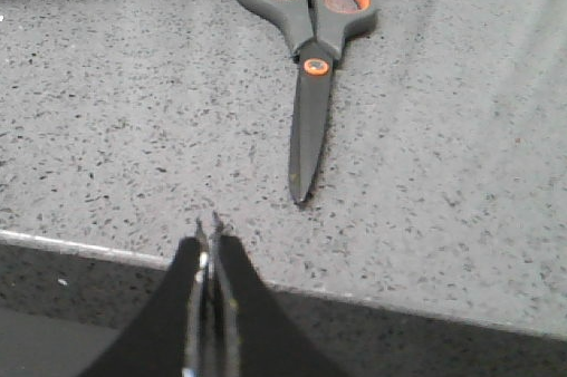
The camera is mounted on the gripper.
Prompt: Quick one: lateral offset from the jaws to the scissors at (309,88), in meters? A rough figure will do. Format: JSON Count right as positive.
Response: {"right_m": 0.04}

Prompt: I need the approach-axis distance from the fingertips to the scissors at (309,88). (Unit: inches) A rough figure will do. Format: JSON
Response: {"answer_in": 5}

